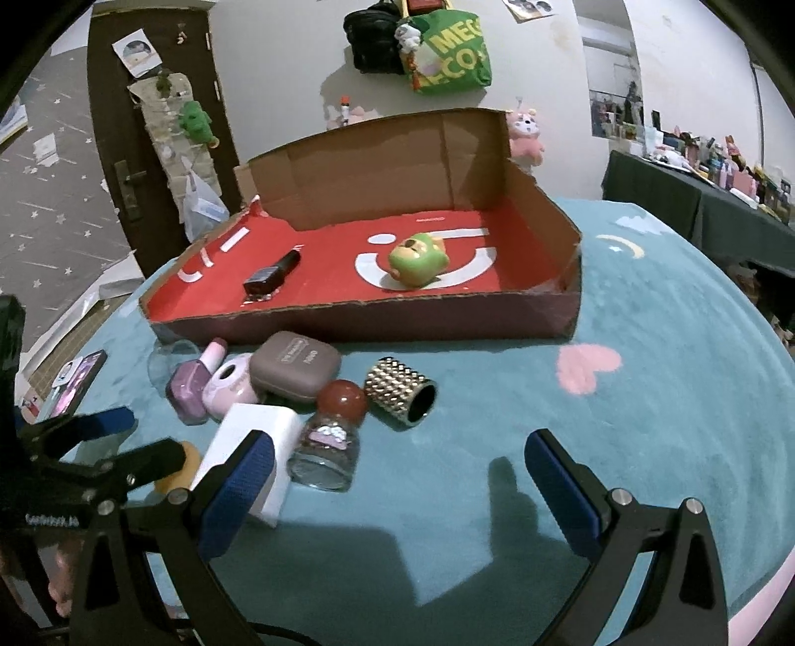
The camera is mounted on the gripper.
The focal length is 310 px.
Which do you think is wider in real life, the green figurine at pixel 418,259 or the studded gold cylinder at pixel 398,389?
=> green figurine
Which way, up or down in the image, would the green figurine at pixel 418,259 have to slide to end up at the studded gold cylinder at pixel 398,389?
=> down
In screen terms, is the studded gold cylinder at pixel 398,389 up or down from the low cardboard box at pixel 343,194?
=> down
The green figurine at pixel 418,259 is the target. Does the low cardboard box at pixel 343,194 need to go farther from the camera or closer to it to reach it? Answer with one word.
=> closer
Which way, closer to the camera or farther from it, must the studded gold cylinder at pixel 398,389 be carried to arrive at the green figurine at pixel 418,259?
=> farther
